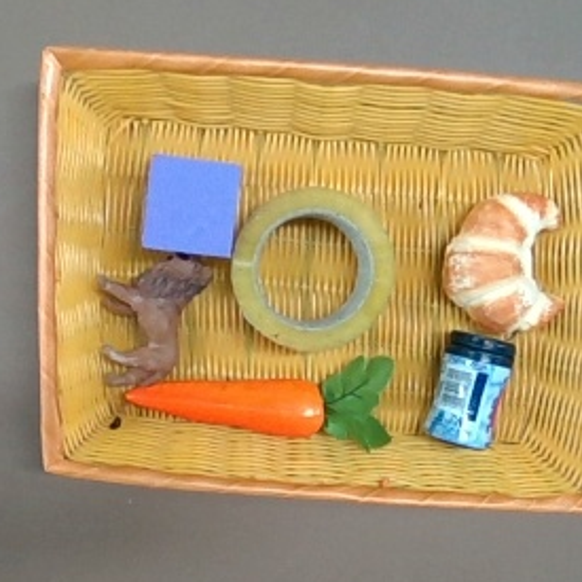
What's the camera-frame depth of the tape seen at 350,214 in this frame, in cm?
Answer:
Roughly 55.3 cm from the viewpoint.
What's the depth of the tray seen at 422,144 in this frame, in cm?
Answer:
Roughly 58.8 cm from the viewpoint.
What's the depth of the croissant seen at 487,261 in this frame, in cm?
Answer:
Roughly 55.9 cm from the viewpoint.
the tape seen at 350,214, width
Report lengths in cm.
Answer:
Best guess: 10.9 cm.
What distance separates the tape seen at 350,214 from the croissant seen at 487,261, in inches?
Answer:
Close to 3.9 in.
